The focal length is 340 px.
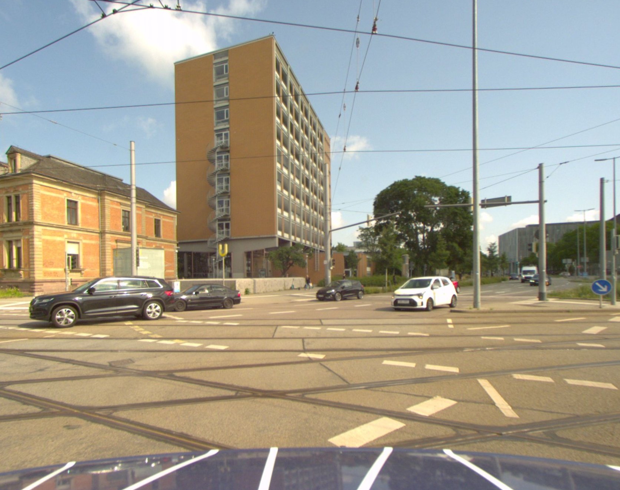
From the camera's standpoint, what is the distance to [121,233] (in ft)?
117

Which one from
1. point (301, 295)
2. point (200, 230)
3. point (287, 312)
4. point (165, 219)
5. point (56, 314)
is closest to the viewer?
point (56, 314)

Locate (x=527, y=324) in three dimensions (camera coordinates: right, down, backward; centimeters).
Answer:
(664, 252, -1107)

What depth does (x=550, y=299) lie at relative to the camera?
2060 cm

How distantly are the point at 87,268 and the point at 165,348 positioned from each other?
31.2 meters

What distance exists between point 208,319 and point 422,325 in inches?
307

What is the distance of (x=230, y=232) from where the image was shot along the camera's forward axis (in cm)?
5302

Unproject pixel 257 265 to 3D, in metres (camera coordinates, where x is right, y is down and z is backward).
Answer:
(-9.19, 3.59, -56.45)

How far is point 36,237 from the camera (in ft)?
89.8

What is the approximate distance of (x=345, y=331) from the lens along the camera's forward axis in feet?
31.2

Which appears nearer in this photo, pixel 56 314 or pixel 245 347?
pixel 245 347

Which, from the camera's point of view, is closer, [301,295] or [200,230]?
[301,295]

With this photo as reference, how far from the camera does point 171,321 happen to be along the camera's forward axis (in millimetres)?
12252

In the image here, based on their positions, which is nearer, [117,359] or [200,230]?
[117,359]

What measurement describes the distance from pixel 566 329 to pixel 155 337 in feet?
37.5

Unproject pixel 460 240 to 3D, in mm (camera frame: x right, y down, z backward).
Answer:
(24939, -469, -60410)

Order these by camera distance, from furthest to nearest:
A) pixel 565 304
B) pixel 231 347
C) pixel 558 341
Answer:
pixel 565 304
pixel 558 341
pixel 231 347

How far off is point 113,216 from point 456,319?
35386mm

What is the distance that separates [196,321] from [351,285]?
1280 centimetres

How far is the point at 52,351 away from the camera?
23.0 ft

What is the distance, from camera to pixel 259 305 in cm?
2193

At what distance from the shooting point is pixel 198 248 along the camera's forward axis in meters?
55.0

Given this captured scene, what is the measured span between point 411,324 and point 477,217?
178 feet
